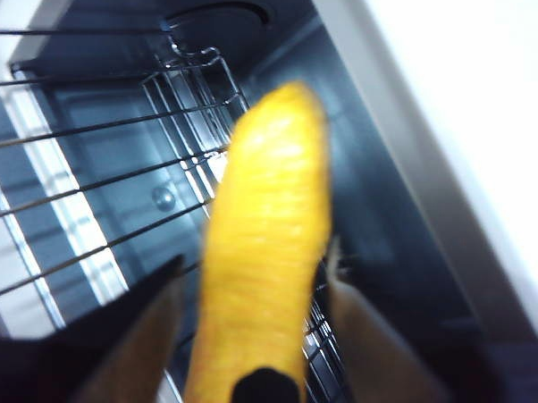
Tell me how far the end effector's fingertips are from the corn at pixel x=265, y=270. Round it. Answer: ~0.02 m
